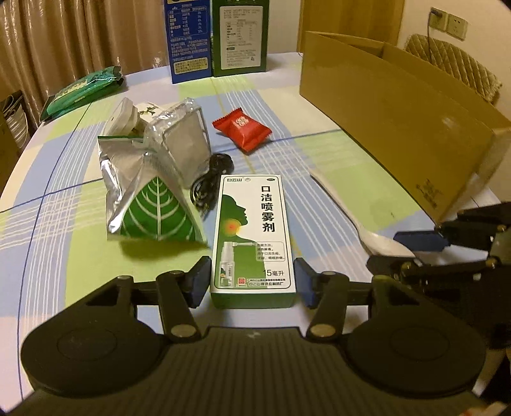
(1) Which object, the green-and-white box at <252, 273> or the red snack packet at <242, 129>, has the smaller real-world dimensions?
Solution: red snack packet
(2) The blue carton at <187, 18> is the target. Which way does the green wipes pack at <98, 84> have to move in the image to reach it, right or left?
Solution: right
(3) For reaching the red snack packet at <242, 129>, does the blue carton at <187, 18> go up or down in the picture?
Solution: down
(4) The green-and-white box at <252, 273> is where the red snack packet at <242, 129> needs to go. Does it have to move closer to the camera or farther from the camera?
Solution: closer
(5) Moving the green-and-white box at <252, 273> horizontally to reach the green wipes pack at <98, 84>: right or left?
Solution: left
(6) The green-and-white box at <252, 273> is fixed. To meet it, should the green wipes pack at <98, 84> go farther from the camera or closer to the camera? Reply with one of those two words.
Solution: closer
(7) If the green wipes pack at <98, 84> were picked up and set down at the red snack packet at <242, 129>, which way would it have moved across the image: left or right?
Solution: right
